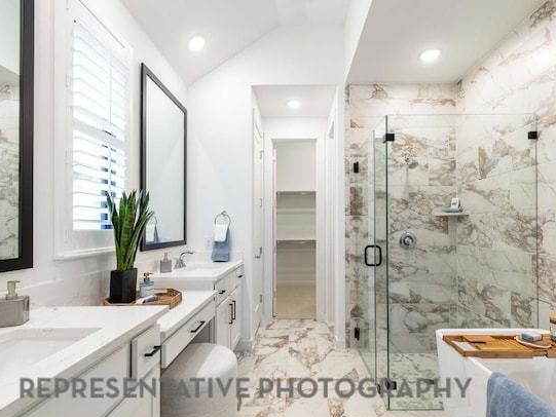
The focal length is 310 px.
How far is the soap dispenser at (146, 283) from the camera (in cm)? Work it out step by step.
Edges: (146, 272), (146, 297)
Real size ≈ 13.4 cm
Apparent size = 297 − 272 = 25 px
Depth = focal length × real size ÷ apparent size = 310 × 13.4 ÷ 25 = 166.2 cm
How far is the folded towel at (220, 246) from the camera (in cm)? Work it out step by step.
Edges: (228, 228), (227, 261)
Real size ≈ 29.9 cm
Apparent size = √((228 − 227)² + (261 − 228)²) = 33 px
Depth = focal length × real size ÷ apparent size = 310 × 29.9 ÷ 33 = 280.9 cm
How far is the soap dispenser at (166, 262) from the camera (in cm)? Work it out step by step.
Edges: (165, 252), (165, 273)
Real size ≈ 15.0 cm
Apparent size = 273 − 252 = 21 px
Depth = focal length × real size ÷ apparent size = 310 × 15.0 ÷ 21 = 221.4 cm
